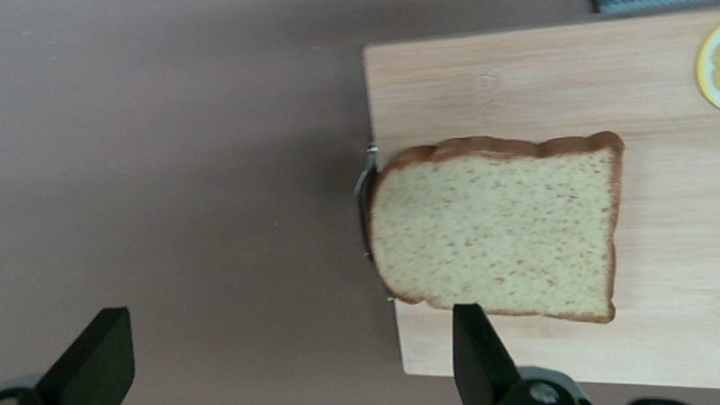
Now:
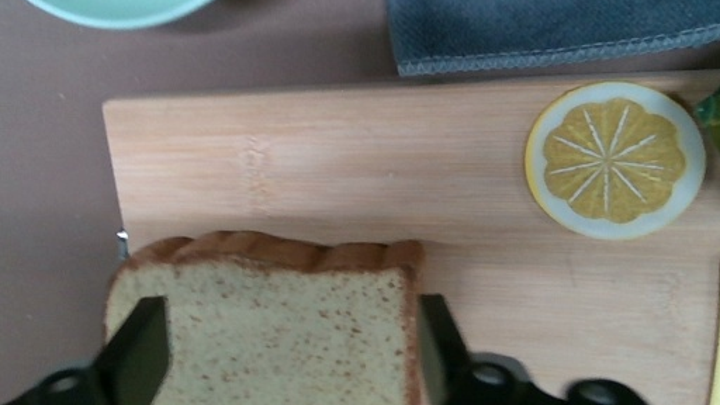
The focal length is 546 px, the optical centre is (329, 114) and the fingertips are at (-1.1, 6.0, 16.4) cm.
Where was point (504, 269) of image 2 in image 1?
[675, 147]
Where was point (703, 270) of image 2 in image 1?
out of view
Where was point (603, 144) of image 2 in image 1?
out of view
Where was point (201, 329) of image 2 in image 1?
[452, 208]
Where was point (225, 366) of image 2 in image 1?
[469, 234]
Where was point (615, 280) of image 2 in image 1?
out of view
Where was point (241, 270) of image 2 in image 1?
[487, 161]
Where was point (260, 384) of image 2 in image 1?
[496, 244]
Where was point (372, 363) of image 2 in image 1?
[584, 219]
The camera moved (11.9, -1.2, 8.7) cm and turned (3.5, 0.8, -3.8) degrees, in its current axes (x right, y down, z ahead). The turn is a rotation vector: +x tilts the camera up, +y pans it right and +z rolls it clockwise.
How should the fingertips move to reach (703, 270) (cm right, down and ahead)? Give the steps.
Same point in image 1: out of view, so can't triangulate
Depth ≈ 19.6 cm
Right of the camera ≈ 13.6 cm
Down from the camera ≈ 5.7 cm
From the fingertips = (right, down, depth) - fingertips = (13.6, 5.7, 19.6) - (-1.1, 6.0, 16.4) = (14.7, -0.3, 3.2) cm
Between the fingers? no
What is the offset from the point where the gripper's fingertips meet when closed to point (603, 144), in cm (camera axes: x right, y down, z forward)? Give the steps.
Same point in image 1: out of view, so can't triangulate
Depth ≈ 19.1 cm
Right of the camera = (x - centre x) * depth / focal length = (603 - 329) * 19.1 / 546 = 9.6 cm
Down from the camera = (y - centre y) * depth / focal length = (144 - 114) * 19.1 / 546 = 1.0 cm
From the fingertips = (right, down, depth) - fingertips = (9.6, 1.0, 19.1) - (-1.1, 6.0, 16.4) = (10.7, -5.0, 2.7) cm
Between the fingers? no
